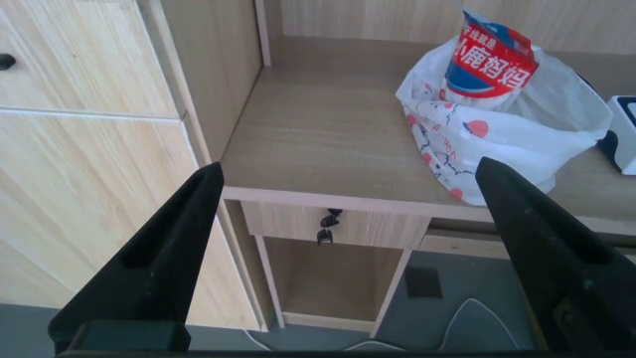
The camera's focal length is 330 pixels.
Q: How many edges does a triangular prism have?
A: A triangular prism has nine edges.
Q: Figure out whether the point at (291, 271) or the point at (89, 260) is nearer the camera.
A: point at (89, 260)
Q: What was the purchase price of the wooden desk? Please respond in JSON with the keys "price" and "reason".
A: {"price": null, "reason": "The purchase price cannot be determined from a photo."}
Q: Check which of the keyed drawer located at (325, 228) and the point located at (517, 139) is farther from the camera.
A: keyed drawer
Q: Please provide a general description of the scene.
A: The photo looks over light wood-grain furniture, including a desk-like surface with a small drawer and an open compartment beneath it. A white plastic bag with red markings rests on the surface, together with a red, blue and white package bearing Chinese characters. Two dark gripper fingers extend into the foreground, and a grey floor with a pale cable is visible below.
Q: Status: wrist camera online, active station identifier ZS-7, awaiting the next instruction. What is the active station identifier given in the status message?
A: The active station identifier is ZS-7.
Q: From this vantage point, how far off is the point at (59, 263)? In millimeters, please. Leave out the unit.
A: 695
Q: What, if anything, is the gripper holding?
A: Nothing; it is empty.
